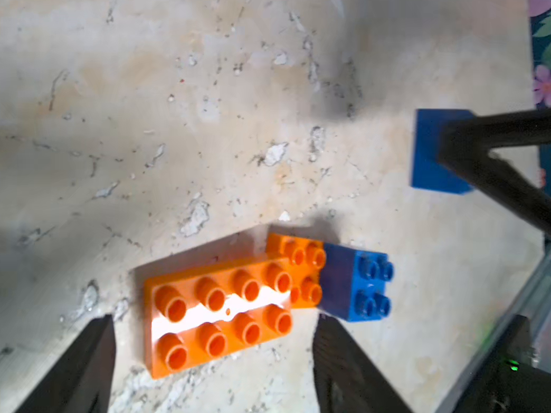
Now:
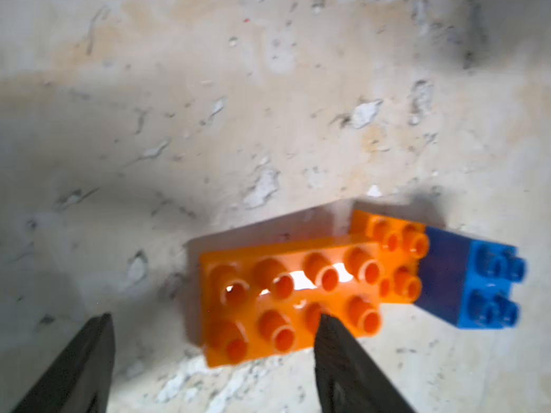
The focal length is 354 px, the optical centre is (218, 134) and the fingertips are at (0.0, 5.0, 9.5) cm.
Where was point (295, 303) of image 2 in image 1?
[225, 313]
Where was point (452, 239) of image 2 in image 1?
[342, 252]
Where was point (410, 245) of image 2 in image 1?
[312, 258]
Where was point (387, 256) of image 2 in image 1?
[295, 269]
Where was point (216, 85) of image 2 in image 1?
[157, 133]
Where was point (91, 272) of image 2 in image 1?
[48, 303]
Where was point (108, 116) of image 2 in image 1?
[66, 162]
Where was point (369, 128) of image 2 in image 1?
[279, 165]
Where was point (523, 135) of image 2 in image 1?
[391, 166]
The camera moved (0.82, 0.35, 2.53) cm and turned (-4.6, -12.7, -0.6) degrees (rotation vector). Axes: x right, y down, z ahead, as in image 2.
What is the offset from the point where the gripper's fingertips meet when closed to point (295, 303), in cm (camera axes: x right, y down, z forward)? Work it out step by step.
Same point in image 1: (225, 313)
Lens distortion: small, but non-square pixels can throw off triangulation
Depth ≈ 11.1 cm
Right of the camera ≈ 2.4 cm
Down from the camera ≈ 5.0 cm
From the fingertips = (right, down, depth) - fingertips = (2.4, 5.0, 11.1) - (0.0, 5.0, 9.5) = (2.4, 0.0, 1.6) cm
Between the fingers? maybe
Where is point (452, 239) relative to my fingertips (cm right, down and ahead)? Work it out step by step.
Same point in image 1: (342, 252)
Lens distortion: small
With the camera's turn undone = (342, 252) rotated by (4.6, 12.7, 0.6) degrees = (433, 234)
Disparity in x = 433 - 452 = -19 px
Pixels from centre = 433 - 218 = 215 px
Depth = (focal length · move right - pixels from centre · move ahead) / disparity = (354 · 0.82 - 215 · 2.53) / (-19) = (290.28 - 543.95) / (-19) = -253.67 / (-19) = 13.4 cm
Right of the camera ≈ 8.9 cm
Down from the camera ≈ 3.8 cm
From the fingertips = (right, down, depth) - fingertips = (8.9, 3.8, 13.4) - (0.0, 5.0, 9.5) = (8.9, -1.2, 3.9) cm
Between the fingers? no
